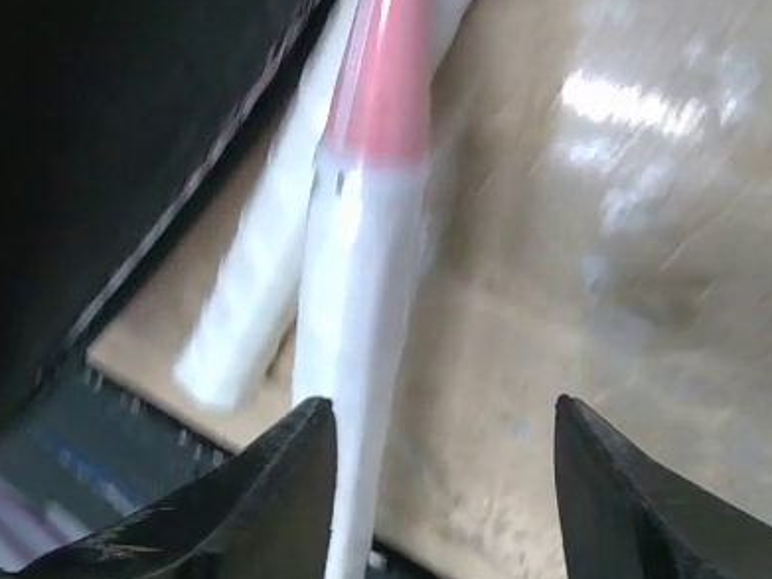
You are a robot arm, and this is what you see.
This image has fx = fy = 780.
Is the fingertip distance to the white-wrapped racket handle at (360, 281) shorter than 0.08 m?

yes

